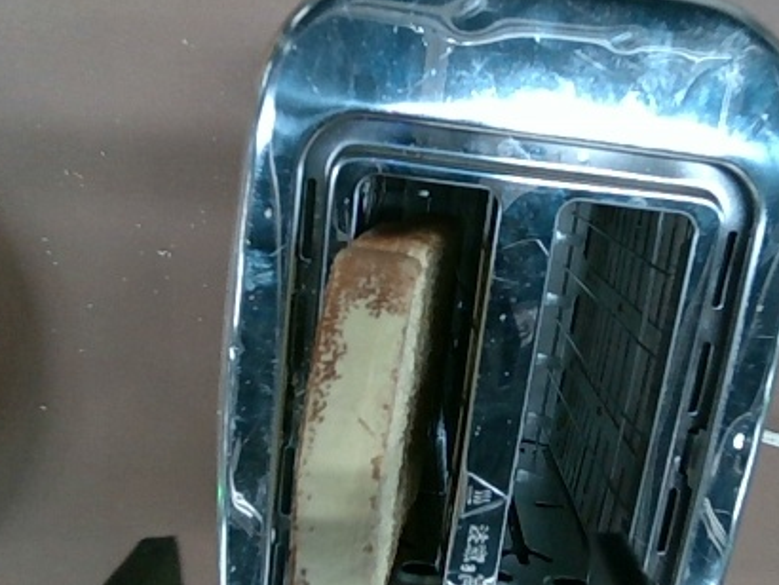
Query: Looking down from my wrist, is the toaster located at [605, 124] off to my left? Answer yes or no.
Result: no
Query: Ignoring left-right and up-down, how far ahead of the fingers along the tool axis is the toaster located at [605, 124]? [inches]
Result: around 1.2in
